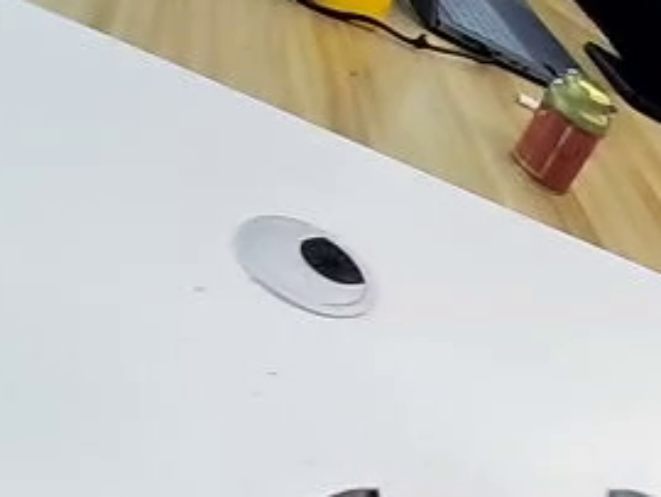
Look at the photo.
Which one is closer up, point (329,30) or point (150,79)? point (150,79)
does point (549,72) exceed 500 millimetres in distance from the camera yes
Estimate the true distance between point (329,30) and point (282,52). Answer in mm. 84 millimetres
